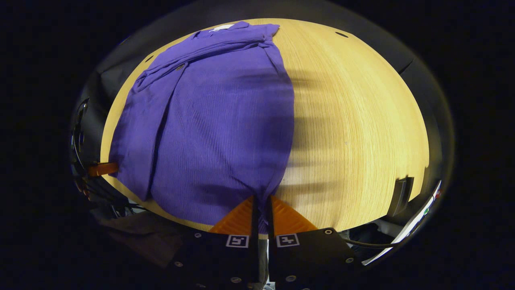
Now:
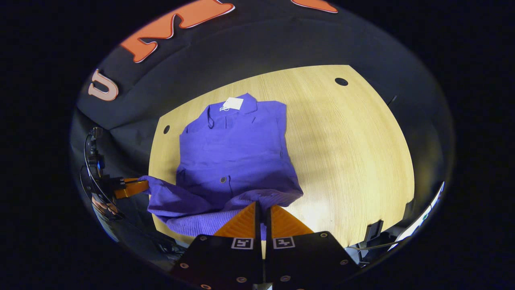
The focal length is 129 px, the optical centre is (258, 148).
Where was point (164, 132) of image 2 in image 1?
[146, 61]
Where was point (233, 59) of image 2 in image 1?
out of view
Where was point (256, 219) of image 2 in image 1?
on the gripper
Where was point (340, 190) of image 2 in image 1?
[352, 96]
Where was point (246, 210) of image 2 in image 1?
on the gripper
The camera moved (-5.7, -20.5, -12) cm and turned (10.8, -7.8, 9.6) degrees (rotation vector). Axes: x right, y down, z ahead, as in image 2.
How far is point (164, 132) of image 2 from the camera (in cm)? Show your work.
In image 1: (146, 61)
Lens distortion: too large to triangulate
Depth ~ 52.8 cm
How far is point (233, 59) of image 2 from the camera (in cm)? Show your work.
In image 1: out of view, so can't triangulate
Depth ~ 34.5 cm
